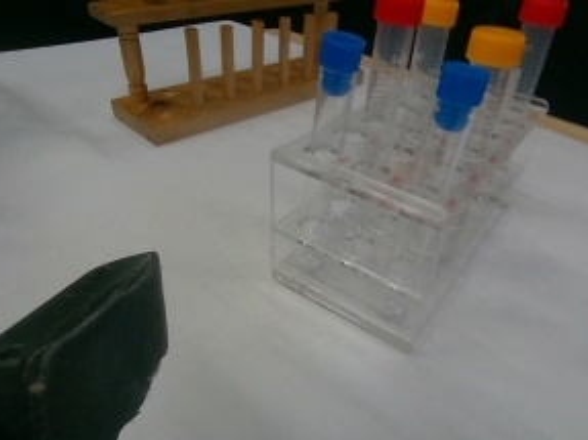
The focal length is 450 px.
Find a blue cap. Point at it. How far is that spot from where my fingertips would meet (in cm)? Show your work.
Where the fingertips would meet: at (370, 271), depth ≈ 11.2 cm
Blue cap: at (464, 78), depth ≈ 14.0 cm
Forward = object depth − fingertip depth = 14.0 − 11.2 = 2.8 cm
Right of the fingertips ≈ 3.2 cm
Down from the fingertips ≈ -5.9 cm
Straight-line distance = √(forward² + right² + down²) = √(2.8² + 3.2² + (-5.9)²) = 7.3 cm
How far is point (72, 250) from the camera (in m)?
0.234
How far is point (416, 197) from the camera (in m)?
0.165
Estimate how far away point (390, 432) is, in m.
0.168
